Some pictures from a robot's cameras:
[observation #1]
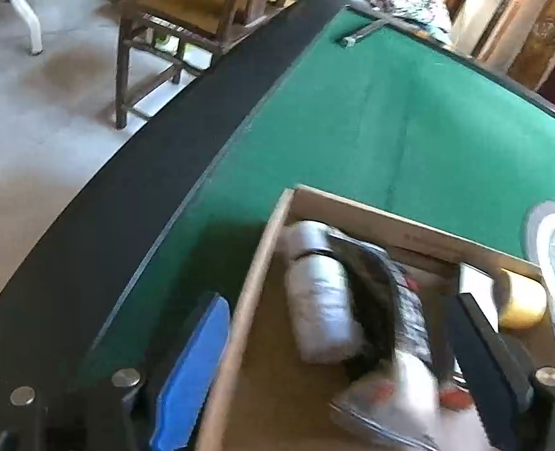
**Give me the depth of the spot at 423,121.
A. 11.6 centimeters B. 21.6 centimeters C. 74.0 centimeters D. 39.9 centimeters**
D

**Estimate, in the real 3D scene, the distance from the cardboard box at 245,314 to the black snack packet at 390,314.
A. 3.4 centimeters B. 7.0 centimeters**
B

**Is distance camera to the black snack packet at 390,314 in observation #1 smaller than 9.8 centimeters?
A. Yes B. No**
B

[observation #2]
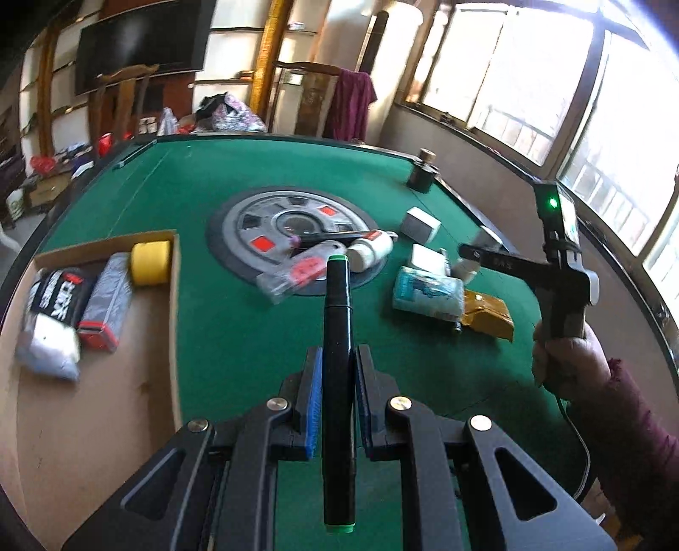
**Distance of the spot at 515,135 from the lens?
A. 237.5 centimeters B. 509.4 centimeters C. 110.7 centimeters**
C

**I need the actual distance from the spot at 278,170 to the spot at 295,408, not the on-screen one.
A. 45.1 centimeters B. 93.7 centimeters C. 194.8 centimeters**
A

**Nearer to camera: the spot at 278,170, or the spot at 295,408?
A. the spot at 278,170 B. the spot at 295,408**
B

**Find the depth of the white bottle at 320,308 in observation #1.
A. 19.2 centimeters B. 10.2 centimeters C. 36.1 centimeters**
A

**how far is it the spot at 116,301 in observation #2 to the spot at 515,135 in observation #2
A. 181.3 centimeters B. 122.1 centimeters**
A

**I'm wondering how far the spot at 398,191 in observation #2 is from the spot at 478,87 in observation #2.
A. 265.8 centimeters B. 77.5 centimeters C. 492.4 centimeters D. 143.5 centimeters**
D

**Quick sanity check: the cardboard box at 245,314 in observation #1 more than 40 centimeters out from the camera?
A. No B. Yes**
A

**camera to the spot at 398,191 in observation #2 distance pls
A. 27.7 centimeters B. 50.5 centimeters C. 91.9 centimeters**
B

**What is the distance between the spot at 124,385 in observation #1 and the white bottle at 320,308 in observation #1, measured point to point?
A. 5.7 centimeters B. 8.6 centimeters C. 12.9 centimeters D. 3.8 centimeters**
C

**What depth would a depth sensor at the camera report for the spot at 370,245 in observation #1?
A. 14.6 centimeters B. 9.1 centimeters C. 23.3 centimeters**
C

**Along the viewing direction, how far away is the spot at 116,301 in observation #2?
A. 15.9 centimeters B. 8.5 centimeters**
A

